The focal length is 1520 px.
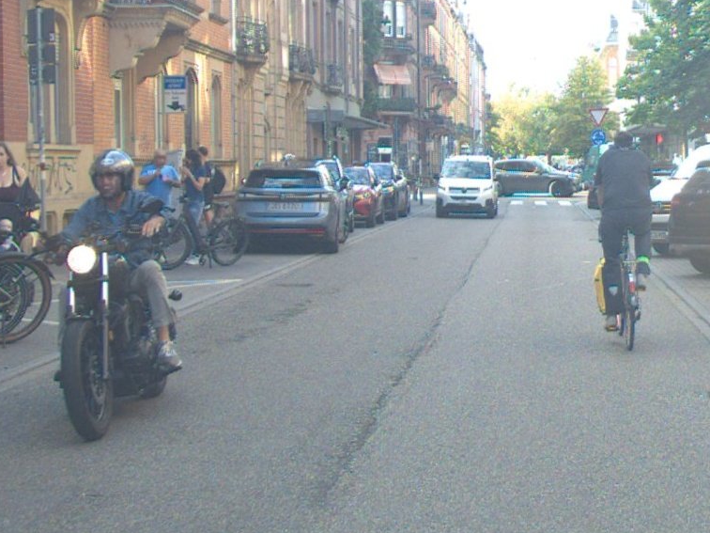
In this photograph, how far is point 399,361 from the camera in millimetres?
12274

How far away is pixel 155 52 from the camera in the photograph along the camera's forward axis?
30.7m

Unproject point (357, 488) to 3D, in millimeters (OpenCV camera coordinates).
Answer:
(20, 1011, 7453)

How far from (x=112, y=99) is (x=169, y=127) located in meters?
5.15

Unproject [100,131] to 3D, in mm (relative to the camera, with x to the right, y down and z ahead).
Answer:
(-4518, -2331, 28049)

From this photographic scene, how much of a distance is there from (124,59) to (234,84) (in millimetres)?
12019

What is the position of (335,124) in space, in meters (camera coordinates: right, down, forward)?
(-0.69, -5.03, 57.02)

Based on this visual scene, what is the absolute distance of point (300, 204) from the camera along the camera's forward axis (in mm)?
26242

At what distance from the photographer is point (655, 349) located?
12.9 meters

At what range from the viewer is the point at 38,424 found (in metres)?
9.32

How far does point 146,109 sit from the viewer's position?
31393 millimetres

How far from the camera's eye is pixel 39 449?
8617 mm

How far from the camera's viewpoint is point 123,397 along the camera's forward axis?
9.31 metres

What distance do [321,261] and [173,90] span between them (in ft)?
26.2

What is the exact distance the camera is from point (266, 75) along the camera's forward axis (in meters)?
44.4
